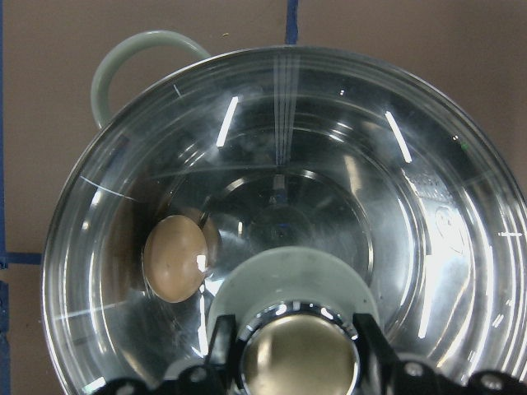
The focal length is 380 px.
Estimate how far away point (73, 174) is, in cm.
18.6
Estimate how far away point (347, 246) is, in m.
0.287
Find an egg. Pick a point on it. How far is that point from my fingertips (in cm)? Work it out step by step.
Where the fingertips would meet: pixel (293, 335), depth ≈ 16.0 cm
Egg: pixel (174, 254), depth ≈ 25.1 cm
Forward = object depth - fingertip depth = 25.1 - 16.0 = 9.1 cm
Right of the fingertips ≈ -7.1 cm
Down from the fingertips ≈ -2.0 cm
Total distance = sqrt(forward^2 + right^2 + down^2) = sqrt(9.1^2 + (-7.1)^2 + (-2.0)^2) = 11.7 cm
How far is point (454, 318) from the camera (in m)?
0.219
